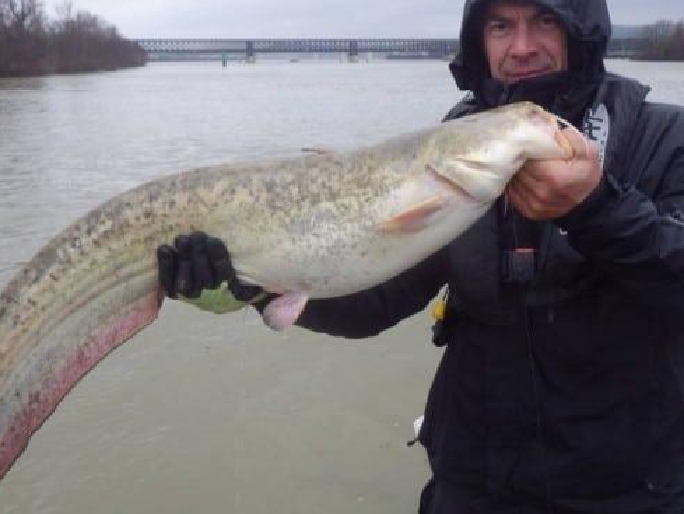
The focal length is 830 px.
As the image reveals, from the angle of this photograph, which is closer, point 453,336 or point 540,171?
point 540,171

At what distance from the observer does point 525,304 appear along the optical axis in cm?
236

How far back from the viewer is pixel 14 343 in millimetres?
2653

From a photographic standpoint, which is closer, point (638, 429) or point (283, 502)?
point (638, 429)

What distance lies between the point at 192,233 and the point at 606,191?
4.38 ft

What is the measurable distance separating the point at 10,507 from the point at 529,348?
12.6ft

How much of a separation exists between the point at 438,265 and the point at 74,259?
3.95 feet

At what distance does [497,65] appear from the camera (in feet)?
8.72

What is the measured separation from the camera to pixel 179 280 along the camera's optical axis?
2.66m

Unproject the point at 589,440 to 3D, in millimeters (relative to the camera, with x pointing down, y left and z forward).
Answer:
(512, -691, 2291)

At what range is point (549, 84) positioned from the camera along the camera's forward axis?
2.56 meters

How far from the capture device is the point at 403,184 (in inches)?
104

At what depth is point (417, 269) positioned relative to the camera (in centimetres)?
285

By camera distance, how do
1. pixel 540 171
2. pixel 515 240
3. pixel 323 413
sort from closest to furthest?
pixel 540 171 < pixel 515 240 < pixel 323 413

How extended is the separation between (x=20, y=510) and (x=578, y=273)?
13.0 ft

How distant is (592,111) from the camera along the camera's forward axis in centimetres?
247

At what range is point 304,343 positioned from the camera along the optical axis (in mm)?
7259

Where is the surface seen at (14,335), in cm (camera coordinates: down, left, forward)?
(25, 103, 265)

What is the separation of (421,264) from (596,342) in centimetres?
73

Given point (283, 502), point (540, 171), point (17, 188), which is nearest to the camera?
point (540, 171)

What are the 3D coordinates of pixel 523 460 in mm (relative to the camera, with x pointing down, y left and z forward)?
(581, -521, 2356)

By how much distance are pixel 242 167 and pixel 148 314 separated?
1.95 feet

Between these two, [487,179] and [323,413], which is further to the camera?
[323,413]
